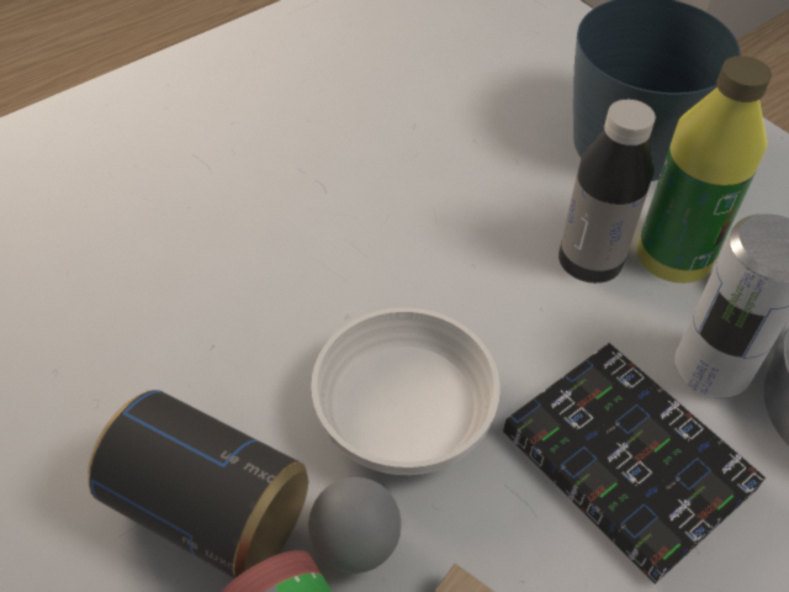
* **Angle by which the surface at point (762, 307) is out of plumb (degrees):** 0°
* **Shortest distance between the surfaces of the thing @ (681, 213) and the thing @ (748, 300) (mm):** 51 mm
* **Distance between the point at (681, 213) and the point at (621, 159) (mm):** 71 mm
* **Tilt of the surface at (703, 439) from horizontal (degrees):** 0°
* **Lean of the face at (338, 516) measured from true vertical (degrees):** 67°
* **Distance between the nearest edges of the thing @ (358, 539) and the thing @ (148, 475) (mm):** 9 mm
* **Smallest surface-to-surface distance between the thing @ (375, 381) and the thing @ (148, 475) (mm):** 28 mm
